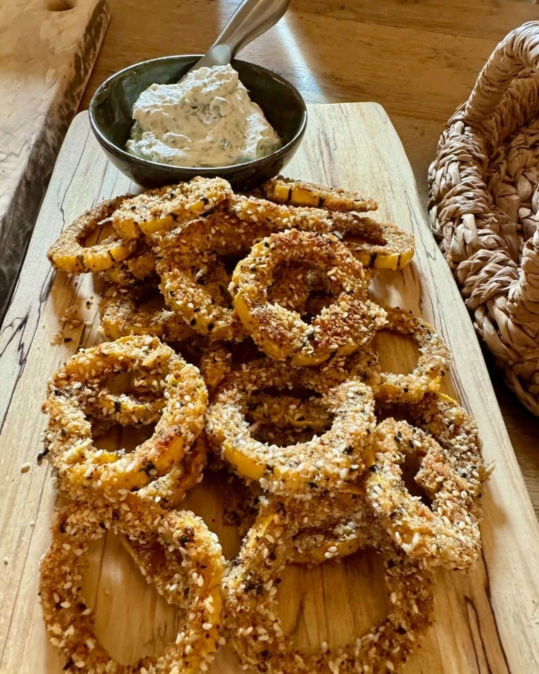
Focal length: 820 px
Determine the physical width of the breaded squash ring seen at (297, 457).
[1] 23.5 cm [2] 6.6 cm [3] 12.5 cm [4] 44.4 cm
[2] 6.6 cm

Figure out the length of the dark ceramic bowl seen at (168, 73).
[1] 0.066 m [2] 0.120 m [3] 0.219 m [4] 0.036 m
[2] 0.120 m

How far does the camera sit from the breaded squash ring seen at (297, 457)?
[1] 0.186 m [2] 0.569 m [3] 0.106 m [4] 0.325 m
[4] 0.325 m

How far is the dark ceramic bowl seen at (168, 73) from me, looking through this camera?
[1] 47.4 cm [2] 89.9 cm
[1] 47.4 cm

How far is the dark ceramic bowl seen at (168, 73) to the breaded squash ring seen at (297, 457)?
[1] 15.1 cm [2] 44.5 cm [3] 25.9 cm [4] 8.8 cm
[3] 25.9 cm

